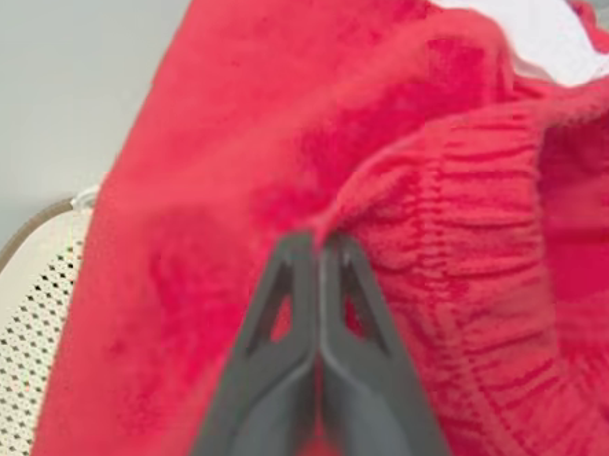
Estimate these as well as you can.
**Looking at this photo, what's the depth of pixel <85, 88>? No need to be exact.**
Estimated at 62 centimetres.

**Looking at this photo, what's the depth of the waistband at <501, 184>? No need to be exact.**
Estimated at 12 centimetres.

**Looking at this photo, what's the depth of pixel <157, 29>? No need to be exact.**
Estimated at 56 centimetres.

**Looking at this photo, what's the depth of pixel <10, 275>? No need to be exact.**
Estimated at 76 centimetres.

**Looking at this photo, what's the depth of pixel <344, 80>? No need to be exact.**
Estimated at 17 centimetres.

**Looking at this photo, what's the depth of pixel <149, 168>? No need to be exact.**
Estimated at 16 centimetres.

